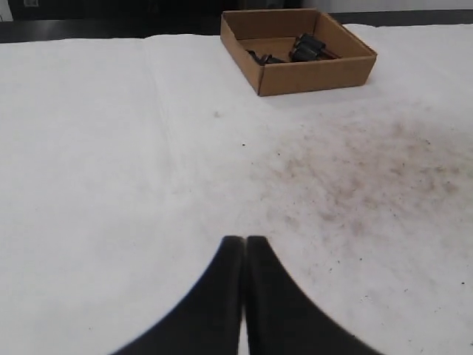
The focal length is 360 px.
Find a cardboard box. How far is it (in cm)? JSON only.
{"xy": [263, 31], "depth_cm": 53.4}
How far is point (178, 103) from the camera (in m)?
0.397
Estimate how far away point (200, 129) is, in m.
0.368
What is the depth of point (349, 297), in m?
0.251
